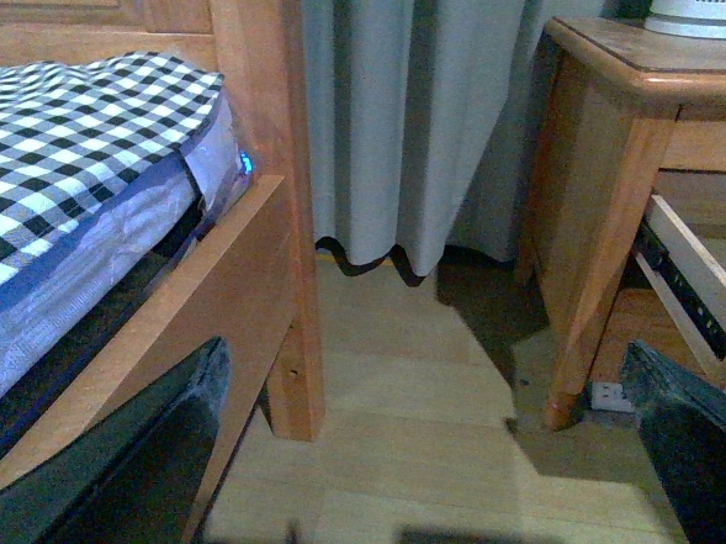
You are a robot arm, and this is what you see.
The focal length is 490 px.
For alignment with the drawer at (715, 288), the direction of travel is right.
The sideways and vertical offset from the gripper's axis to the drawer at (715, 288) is 9.8in right and 5.4in down.
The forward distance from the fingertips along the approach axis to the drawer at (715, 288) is 9.1in.
